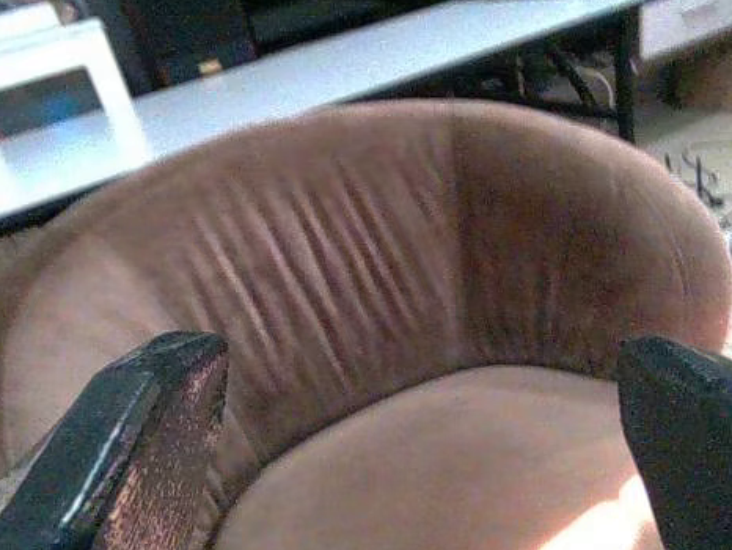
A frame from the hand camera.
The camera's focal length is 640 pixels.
[request] What depth would a depth sensor at the camera report for the brown seat at 384,530? [millimetres] Roughly is fine. Leave out the unit.
[reply] 629
[request] What depth would a depth sensor at the camera report for the spot at pixel 531,190? [millimetres] Roughly is fine. Leave out the unit.
[reply] 782
[request] What depth would a depth sensor at the camera report for the spot at pixel 102,65? [millimetres] Roughly is fine. Leave out the unit.
[reply] 1394
[request] What depth would a depth sensor at the camera report for the spot at pixel 484,341? [millimetres] Roughly is fine. Leave out the unit.
[reply] 857
[request] What depth would a depth sensor at the camera report for the spot at pixel 677,256? [millimetres] Roughly is fine. Leave out the unit.
[reply] 706
[request] What depth would a depth sensor at the camera report for the spot at pixel 506,313? [millimetres] Roughly is fine. Leave out the unit.
[reply] 826
[request] Is the camera more than 2000 millimetres away from the spot at pixel 52,192?
[reply] no
[request] Give me the range from the camera to the spot at pixel 440,304. [millimetres] Roughly is fine. Leave out the unit.
[reply] 837
